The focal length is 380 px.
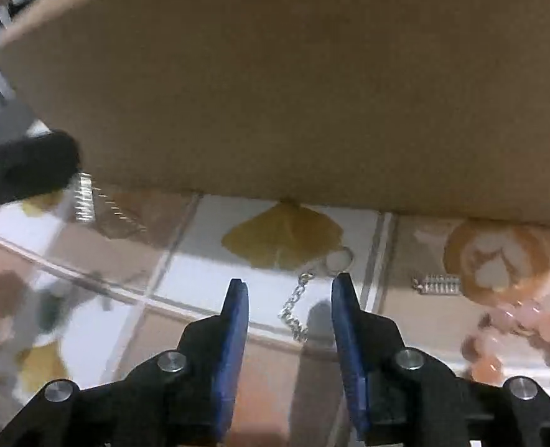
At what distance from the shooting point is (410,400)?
0.070 m

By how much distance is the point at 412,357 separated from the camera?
79 millimetres

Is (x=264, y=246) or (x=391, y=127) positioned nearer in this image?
(x=391, y=127)

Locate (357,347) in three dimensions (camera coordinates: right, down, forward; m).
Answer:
(0.020, 0.030, 0.087)

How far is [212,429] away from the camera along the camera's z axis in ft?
0.213

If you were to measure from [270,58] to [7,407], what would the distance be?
8.71 inches

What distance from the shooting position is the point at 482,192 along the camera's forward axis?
0.404 ft

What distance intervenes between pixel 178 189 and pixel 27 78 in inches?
4.11

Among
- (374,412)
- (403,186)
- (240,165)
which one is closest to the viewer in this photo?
(374,412)

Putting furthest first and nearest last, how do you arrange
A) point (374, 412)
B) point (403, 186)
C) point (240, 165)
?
1. point (240, 165)
2. point (403, 186)
3. point (374, 412)

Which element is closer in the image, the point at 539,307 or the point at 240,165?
the point at 539,307

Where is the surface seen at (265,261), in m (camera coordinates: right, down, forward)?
(-0.004, 0.016, 0.165)

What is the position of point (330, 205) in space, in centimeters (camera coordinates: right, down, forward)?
(2.4, -0.8, 16.8)

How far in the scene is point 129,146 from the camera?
181mm

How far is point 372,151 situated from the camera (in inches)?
4.93

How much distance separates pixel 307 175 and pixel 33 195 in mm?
104

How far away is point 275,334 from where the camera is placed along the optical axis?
14.4cm

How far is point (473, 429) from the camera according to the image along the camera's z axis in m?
0.061

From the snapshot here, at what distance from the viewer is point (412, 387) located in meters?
0.071

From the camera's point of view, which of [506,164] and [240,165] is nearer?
[506,164]

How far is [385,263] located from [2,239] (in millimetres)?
274

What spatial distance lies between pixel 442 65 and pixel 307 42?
0.119 feet

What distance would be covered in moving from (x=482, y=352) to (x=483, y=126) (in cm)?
7.6
